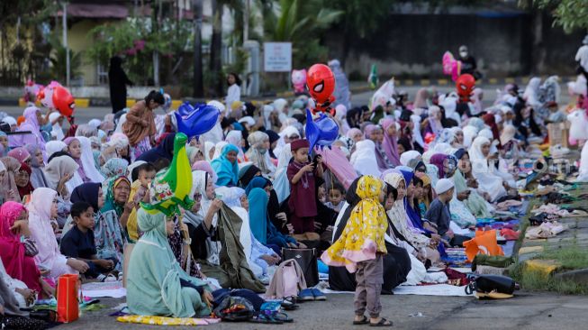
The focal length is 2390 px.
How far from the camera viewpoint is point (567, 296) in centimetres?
1912

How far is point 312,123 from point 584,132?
1841cm

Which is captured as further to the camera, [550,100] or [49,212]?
[550,100]

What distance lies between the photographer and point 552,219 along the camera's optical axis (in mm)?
26569

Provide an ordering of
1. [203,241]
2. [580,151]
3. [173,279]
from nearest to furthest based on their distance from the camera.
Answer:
[173,279] < [203,241] < [580,151]

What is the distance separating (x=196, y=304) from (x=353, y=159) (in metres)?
12.6

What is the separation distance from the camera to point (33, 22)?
5931 centimetres

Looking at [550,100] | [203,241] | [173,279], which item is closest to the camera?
[173,279]

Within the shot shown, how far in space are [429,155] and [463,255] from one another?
573cm

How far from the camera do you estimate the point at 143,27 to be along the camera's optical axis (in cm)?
5750

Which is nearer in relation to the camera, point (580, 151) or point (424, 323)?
point (424, 323)

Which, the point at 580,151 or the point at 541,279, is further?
the point at 580,151

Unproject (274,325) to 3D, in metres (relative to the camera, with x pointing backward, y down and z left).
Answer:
(-16.46, 1.11, 0.14)

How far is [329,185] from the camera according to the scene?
25.1 metres

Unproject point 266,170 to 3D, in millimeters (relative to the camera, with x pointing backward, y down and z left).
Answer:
(-29057, 71, 339)

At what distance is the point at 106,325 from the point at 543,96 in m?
34.7

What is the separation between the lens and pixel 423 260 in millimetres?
21593

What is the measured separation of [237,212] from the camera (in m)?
19.9

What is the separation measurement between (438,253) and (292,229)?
143 cm

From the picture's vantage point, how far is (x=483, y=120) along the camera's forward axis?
131ft

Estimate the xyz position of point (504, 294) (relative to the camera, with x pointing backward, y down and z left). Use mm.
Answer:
(-18890, 1021, -1665)

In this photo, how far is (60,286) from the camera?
54.2 ft

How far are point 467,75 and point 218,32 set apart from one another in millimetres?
14351
